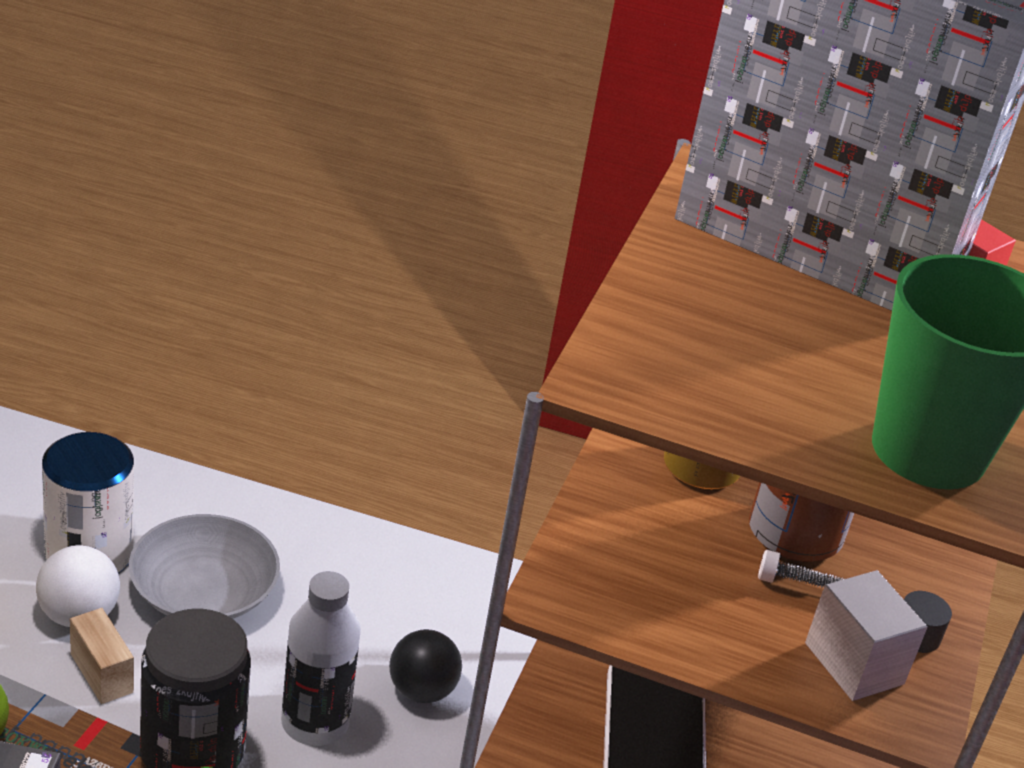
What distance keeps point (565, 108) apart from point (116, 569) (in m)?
2.32

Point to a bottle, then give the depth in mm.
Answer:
(321,663), 1312 mm

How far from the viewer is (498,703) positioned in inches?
56.31

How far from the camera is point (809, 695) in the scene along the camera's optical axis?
40.01 inches

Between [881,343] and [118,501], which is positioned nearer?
[881,343]

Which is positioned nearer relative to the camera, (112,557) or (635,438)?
(635,438)

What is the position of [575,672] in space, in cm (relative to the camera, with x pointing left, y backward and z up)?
(-4.5, -123.2, -20.4)

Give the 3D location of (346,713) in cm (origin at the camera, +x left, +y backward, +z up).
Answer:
(13.0, -136.6, -25.8)

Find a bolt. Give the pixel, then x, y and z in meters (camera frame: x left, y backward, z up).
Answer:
(791, 572), at (-0.174, -1.081, -0.117)

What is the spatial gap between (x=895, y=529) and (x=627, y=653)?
0.758 feet

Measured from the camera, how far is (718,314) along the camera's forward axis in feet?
3.35

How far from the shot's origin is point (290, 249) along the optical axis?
119.84 inches

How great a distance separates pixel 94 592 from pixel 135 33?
7.909 ft

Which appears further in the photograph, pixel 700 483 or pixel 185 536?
pixel 185 536

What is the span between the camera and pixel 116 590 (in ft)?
4.65

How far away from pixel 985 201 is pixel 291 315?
1.96m

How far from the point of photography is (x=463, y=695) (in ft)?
4.70

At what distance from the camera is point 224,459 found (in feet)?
8.47

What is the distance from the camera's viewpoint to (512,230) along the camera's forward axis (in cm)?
319.3
